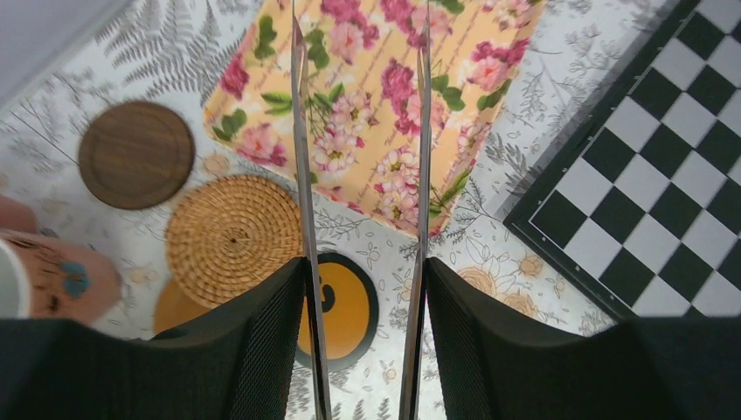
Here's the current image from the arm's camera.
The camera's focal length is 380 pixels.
Gripper fingertips — closer to the orange smiley coaster at column 348, row 289 or the floral tray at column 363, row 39? Tell me briefly.
Should be the orange smiley coaster.
my fingertips and the brown wooden coaster at column 137, row 148, less than 34cm apart? Return a boolean.
True
